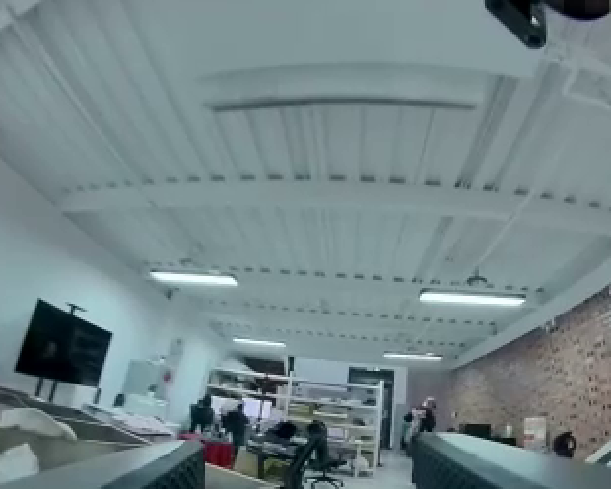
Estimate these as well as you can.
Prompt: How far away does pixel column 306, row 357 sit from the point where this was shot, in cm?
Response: 512.5 centimetres

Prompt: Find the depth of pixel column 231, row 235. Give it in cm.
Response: 340.5 centimetres

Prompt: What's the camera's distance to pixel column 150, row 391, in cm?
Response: 371.0 centimetres

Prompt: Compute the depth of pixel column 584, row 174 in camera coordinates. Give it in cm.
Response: 181.9 centimetres

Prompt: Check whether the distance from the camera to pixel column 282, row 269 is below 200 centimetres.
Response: no

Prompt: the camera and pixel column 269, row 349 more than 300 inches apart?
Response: no

